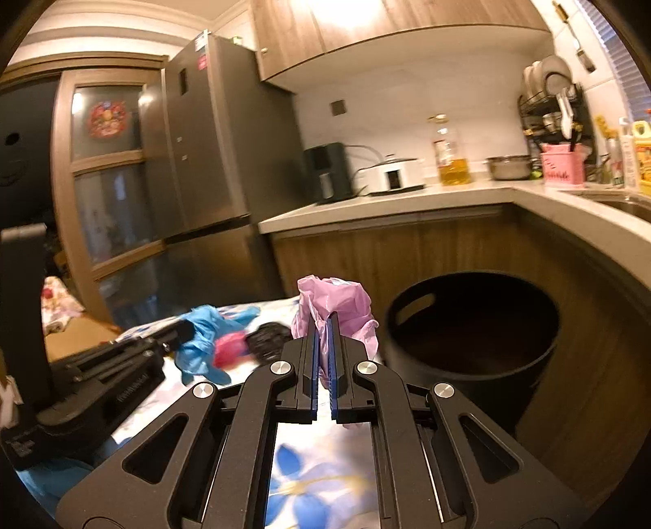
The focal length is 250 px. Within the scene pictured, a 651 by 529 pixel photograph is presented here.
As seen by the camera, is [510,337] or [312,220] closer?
[510,337]

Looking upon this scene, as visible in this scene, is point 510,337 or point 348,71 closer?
point 510,337

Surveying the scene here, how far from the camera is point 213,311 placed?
203 mm

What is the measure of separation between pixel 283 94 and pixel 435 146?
0.924m

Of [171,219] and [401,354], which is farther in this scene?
[171,219]

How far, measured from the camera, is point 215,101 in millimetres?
799

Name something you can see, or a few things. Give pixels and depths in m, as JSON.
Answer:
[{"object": "black trash bin", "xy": [472, 338], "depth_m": 0.340}, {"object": "dark fridge", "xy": [220, 175], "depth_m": 0.896}, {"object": "black bag", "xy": [267, 340], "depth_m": 0.321}, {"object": "glove", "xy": [204, 346], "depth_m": 0.172}, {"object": "lilac plastic bag", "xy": [348, 297], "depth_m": 0.130}]

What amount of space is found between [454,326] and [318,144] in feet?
4.336

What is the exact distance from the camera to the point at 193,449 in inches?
1.59

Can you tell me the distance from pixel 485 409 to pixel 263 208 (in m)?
1.063

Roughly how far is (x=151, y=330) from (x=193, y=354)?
21.22 inches

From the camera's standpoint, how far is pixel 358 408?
0.208 ft

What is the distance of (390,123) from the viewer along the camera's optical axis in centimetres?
117.7

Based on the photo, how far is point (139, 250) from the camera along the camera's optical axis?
1.158 m

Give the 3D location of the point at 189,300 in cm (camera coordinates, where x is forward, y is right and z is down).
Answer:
(131.3, -78.7, 24.8)

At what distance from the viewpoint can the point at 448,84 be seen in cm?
96.0

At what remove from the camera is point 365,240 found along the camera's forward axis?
88.9 centimetres

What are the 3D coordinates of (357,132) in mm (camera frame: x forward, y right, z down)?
(1267, 201, -714)
